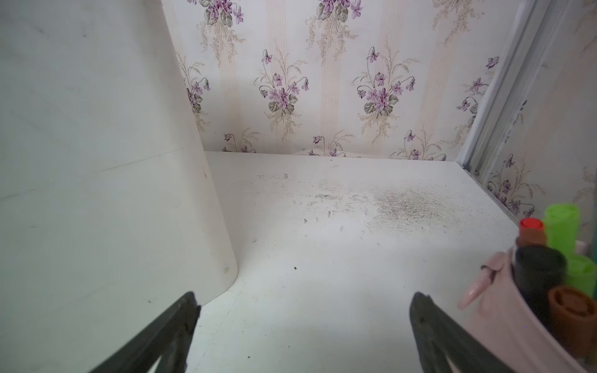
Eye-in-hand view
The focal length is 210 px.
Relative to the camera, the point at <186, 129> sits at a depth of 15.0 cm.
The estimated depth of the point at <523, 112> from the camera is 38.4 cm.
Comparing the point at <104, 119> with the point at <135, 266>, the nearer to the camera is the point at <104, 119>.
Measured from the camera, the closer of the point at <520, 102> and the point at <437, 244> is the point at <437, 244>.
From the viewpoint of this photo, the point at <361, 44> is 41.7 cm away.
